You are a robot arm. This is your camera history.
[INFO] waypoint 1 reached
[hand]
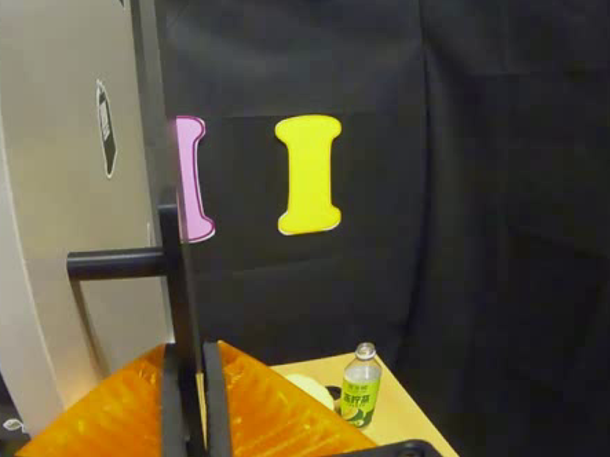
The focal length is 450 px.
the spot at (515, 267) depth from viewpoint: 107cm
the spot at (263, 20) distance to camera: 97cm
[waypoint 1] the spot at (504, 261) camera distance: 110cm
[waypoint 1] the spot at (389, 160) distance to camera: 119cm
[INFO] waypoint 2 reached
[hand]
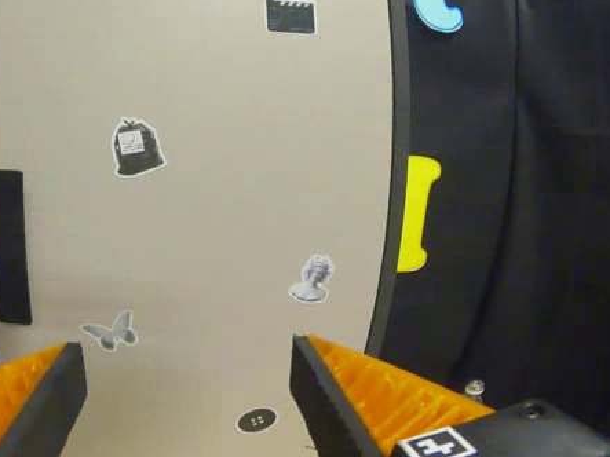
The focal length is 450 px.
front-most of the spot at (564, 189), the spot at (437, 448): the spot at (437, 448)
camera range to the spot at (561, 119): 106cm
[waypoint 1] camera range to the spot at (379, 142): 117cm
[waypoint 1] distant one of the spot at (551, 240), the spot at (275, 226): the spot at (275, 226)
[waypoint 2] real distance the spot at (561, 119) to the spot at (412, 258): 59cm
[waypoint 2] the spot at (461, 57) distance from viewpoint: 109cm
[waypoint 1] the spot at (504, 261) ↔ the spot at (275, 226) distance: 61cm
